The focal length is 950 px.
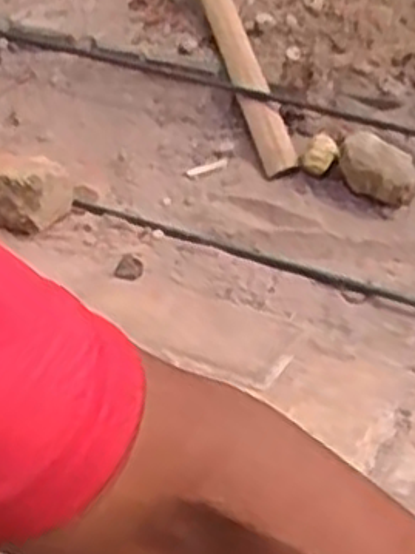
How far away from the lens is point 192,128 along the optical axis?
3.597ft

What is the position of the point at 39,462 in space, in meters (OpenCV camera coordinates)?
(-0.040, 0.044, 0.224)

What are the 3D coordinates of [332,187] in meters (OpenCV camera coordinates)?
(0.127, -0.090, 0.971)

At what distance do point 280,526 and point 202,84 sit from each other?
0.914 m

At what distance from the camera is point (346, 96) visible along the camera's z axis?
107.1cm

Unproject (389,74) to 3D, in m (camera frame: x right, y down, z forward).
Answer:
(0.203, -0.223, 1.068)

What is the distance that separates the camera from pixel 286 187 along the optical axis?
3.228ft

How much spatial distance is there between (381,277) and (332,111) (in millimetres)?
259

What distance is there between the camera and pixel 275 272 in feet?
2.898

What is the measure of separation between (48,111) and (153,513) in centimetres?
99.1

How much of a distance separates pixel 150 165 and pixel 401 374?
41.8cm

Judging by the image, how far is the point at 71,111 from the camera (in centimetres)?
117.2

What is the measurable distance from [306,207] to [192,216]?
115 mm

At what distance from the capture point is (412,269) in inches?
34.66

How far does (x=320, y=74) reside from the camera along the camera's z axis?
1.097 metres

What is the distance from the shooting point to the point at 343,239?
0.911 m

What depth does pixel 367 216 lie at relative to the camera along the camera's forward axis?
0.933 m
